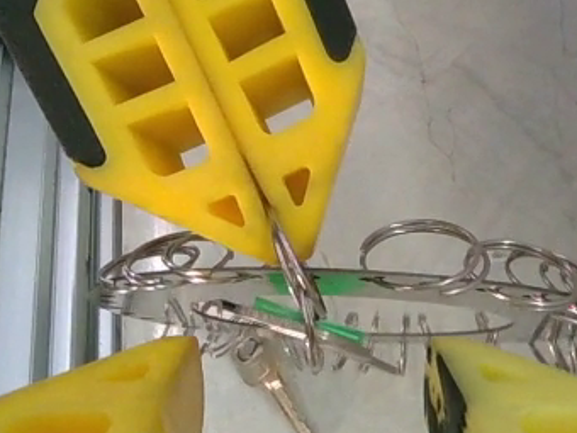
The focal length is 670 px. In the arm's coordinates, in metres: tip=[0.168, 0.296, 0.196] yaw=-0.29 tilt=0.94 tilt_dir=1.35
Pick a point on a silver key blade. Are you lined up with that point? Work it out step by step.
Silver key blade: at (282, 394)
Going straight down, the gripper lands at: (362, 430)
Gap right in the image ≈ -0.031 m
Gap up in the image ≈ 0.014 m
Image right, in the arm's axes = (cos(yaw), sin(yaw)) = (cos(-0.29), sin(-0.29)) = (0.958, -0.286)
Image up, in the arm's axes = (-sin(yaw), cos(yaw)) = (0.286, 0.958)
Move = gap right · image right + gap up · image up = -0.031 · (0.958, -0.286) + 0.014 · (0.286, 0.958) = (-0.026, 0.022) m
New position = tip + move = (0.168, 0.296) + (-0.026, 0.022) = (0.142, 0.318) m
Distance to move = √((-0.026)² + 0.022²) = 0.034 m
Lined up (within 0.02 m)? 0.034 ≥ 0.02, so no
